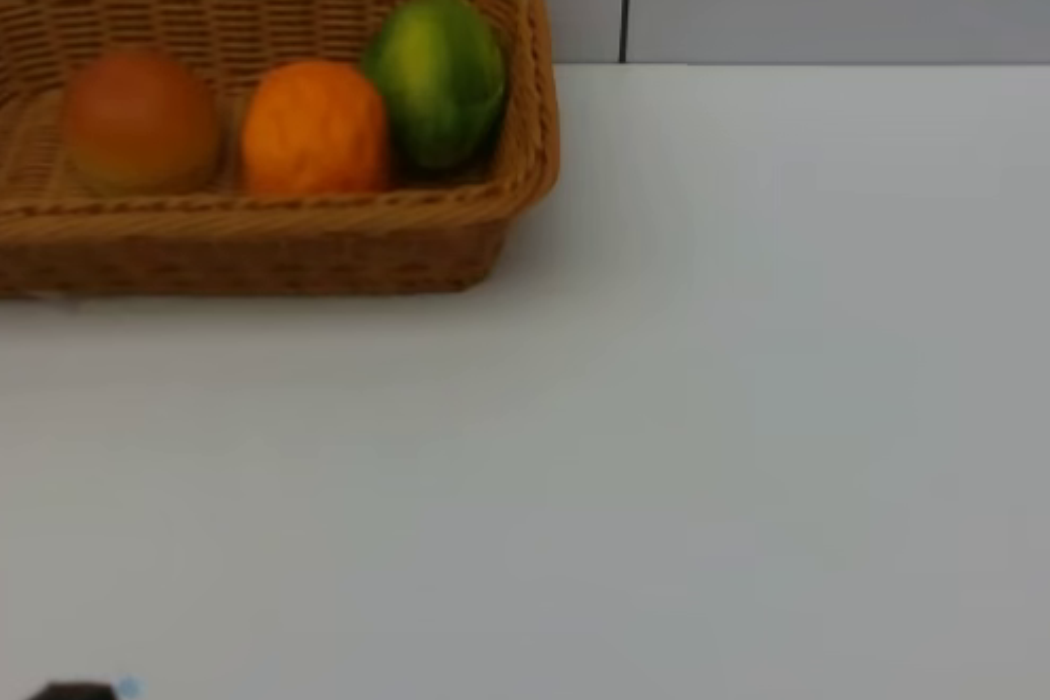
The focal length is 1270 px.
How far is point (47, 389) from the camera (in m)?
0.508
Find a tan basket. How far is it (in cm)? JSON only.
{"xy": [194, 253], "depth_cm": 50.3}
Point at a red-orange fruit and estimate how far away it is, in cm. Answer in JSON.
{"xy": [138, 117], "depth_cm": 53.2}
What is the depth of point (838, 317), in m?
0.533
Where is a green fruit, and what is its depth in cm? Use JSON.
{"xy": [440, 81], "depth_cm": 53.8}
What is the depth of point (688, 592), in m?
0.441
